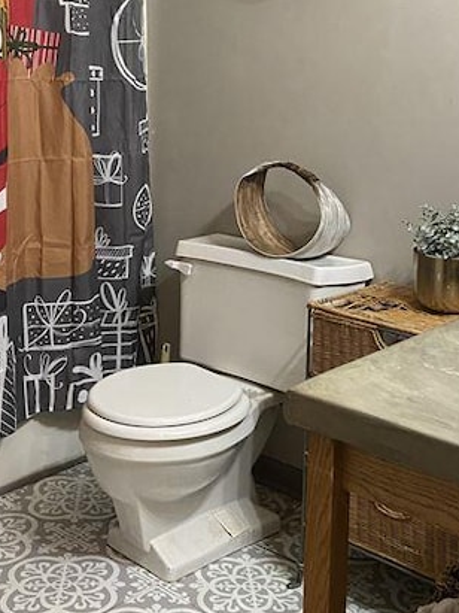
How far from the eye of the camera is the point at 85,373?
2.86m

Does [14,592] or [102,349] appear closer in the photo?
[14,592]

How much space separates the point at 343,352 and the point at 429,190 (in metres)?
0.47

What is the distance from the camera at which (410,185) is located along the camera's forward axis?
2409mm

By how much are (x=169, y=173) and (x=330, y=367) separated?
1.00m

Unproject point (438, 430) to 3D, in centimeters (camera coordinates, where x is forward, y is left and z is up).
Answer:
(115, -24, -14)

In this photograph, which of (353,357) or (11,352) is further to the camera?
(11,352)

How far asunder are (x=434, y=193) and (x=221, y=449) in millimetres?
789

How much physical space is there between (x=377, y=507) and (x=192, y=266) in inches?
31.8

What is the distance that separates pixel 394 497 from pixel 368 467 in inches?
1.8

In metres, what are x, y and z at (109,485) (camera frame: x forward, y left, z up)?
(2.35, 0.28, -0.41)

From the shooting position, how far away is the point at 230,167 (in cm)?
282

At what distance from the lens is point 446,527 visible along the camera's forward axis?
1203 millimetres

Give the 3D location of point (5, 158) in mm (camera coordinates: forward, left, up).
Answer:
(2476, 573, 375)

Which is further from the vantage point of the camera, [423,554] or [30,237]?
[30,237]

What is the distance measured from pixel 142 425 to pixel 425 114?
988mm

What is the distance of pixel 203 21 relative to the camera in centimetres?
279

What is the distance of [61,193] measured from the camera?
2.68m

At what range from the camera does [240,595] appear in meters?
2.37

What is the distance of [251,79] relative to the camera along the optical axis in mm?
2705

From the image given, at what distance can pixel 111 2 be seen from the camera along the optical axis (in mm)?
2698
